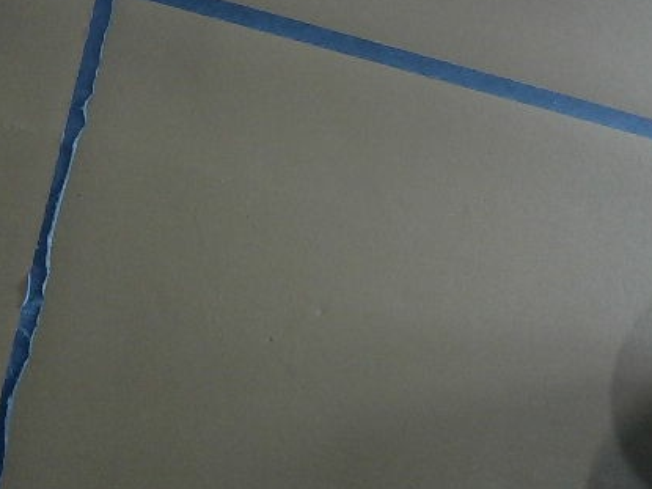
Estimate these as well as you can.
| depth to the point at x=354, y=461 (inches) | 15 |
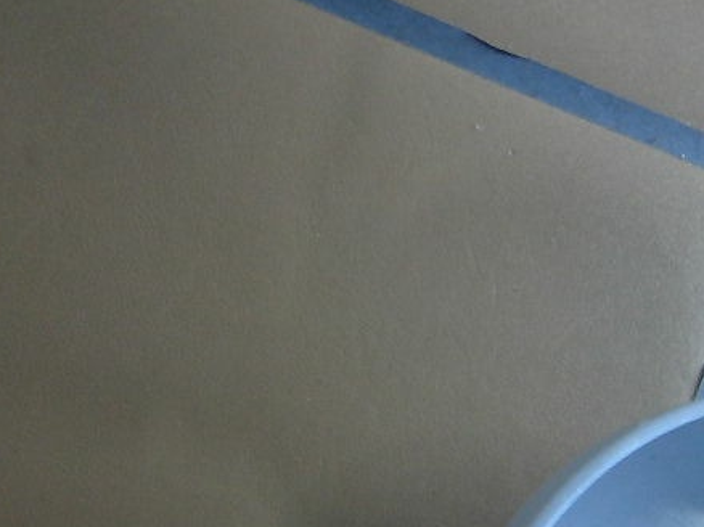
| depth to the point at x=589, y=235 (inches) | 8 |
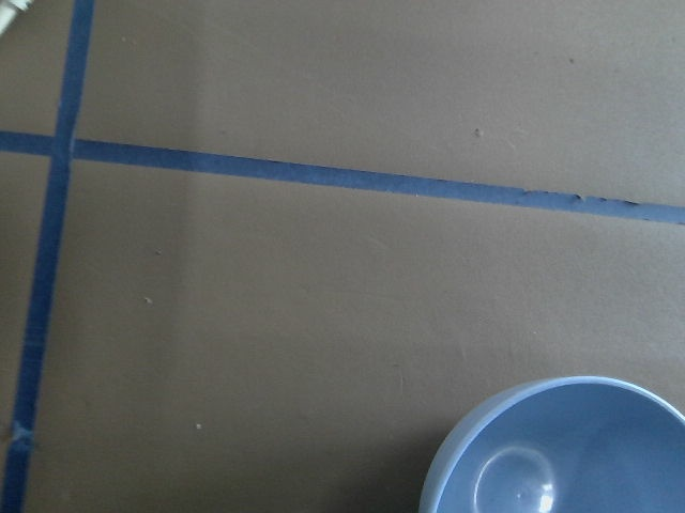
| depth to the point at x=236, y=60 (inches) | 10 |
